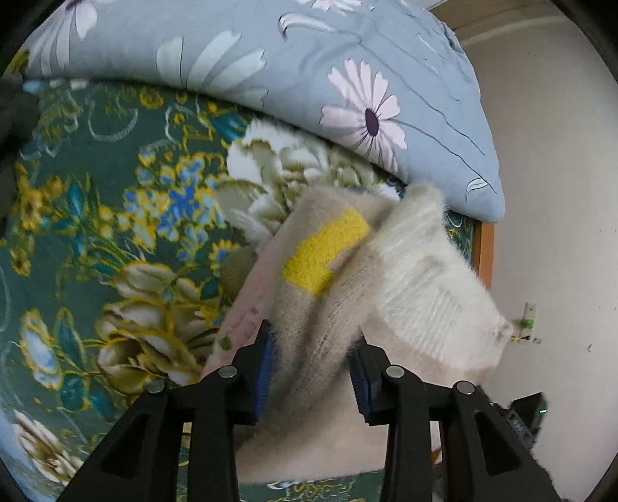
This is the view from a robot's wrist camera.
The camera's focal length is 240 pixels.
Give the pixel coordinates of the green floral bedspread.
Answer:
x=111, y=215
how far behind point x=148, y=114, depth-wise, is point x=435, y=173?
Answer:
15.7 cm
